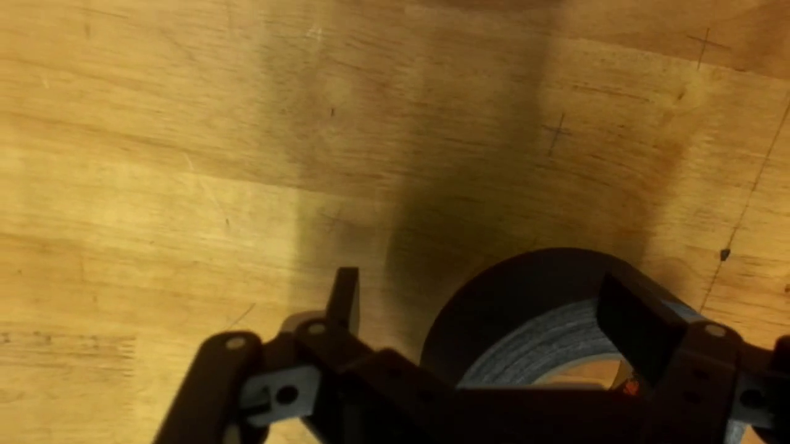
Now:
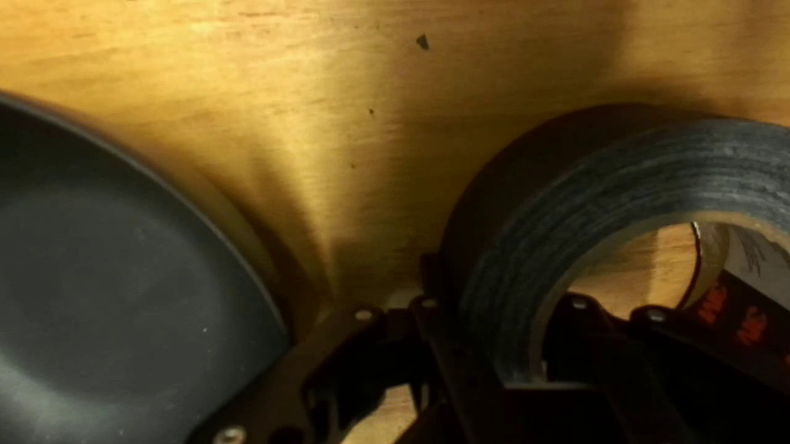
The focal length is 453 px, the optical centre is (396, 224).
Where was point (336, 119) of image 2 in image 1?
out of view
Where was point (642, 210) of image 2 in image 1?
moved
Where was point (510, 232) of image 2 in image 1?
moved
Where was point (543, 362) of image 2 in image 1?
on the gripper
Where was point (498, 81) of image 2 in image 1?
out of view
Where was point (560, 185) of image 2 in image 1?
moved
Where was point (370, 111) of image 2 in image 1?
out of view
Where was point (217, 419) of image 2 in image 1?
on the gripper
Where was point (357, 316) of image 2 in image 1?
on the gripper
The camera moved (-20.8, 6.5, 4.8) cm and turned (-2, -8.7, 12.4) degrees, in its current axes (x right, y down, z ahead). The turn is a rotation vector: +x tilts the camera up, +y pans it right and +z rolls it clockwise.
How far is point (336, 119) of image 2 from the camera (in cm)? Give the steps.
Match in image 1: out of view, so can't triangulate
Estimated depth: about 15.2 cm
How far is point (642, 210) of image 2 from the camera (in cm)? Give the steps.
Match in image 1: it moved, so can't triangulate
Estimated depth: about 11.3 cm
